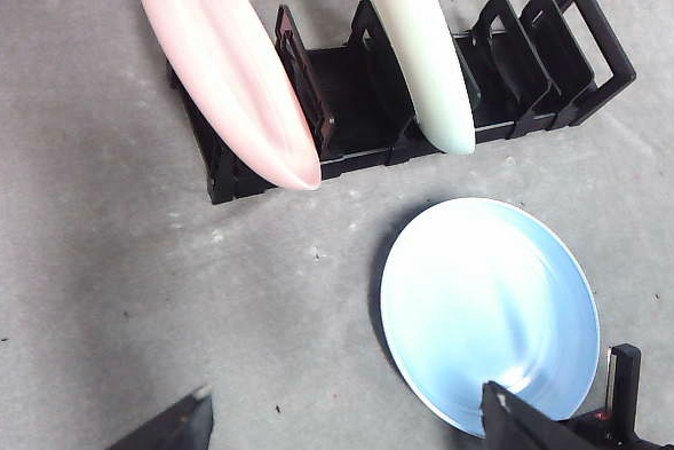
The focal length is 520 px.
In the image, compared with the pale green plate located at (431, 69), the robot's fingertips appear lower.
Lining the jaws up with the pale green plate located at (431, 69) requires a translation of 0.05 meters to the right and 0.08 meters up.
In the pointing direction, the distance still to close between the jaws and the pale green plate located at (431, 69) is 0.25 meters.
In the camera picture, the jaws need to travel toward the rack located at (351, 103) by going up.
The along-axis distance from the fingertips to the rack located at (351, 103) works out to 0.38 meters.
